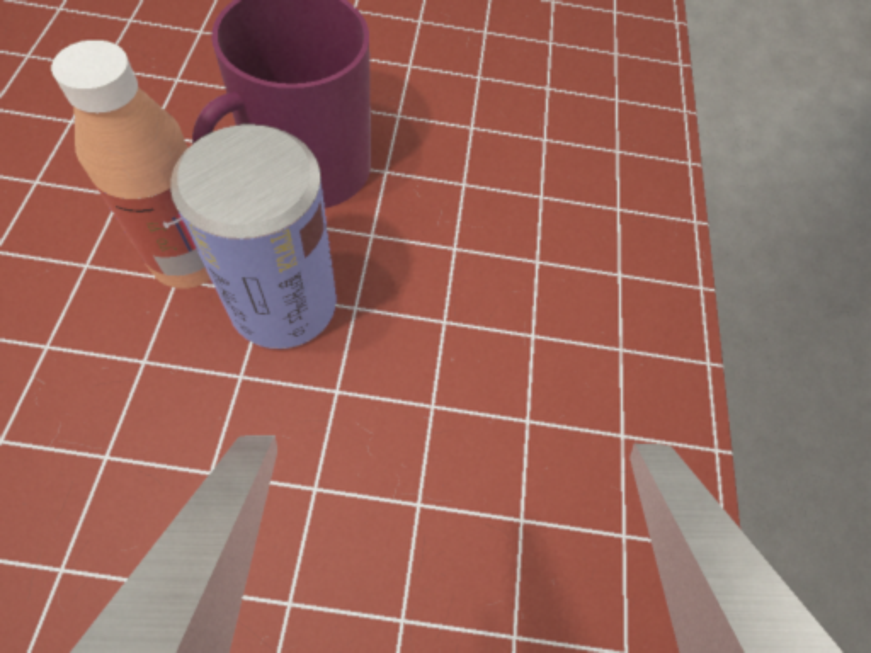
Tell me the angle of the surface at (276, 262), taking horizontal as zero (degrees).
90 deg
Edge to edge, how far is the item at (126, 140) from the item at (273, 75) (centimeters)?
0.4 centimeters
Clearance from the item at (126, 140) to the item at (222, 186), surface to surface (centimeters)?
1.5 centimeters
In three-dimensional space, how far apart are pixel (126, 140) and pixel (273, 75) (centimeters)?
15.8 centimeters
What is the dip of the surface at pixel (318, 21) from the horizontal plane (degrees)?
90 deg
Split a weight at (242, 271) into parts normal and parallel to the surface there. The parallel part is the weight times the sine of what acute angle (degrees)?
90 deg
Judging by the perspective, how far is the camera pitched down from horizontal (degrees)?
63 deg
